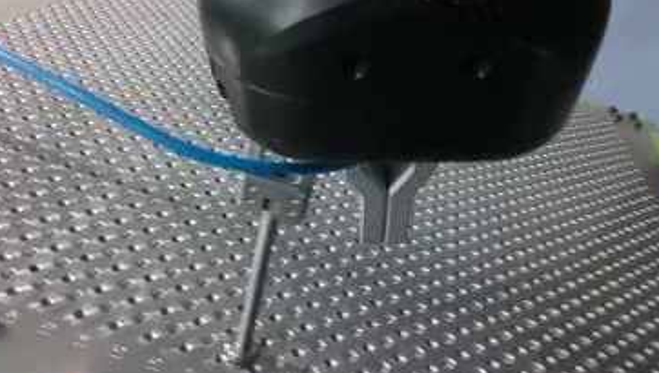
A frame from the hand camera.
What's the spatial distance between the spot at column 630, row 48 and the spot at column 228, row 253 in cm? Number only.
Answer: 93.6
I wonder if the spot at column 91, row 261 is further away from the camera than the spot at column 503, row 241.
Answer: no
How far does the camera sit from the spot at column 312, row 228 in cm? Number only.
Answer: 42.4
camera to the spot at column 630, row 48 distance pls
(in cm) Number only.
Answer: 101.1
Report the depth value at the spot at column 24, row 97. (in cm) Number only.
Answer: 47.4
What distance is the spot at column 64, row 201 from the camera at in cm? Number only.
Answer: 38.3
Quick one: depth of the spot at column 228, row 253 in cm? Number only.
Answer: 37.8
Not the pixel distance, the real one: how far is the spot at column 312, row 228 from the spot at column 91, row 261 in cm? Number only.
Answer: 15.6
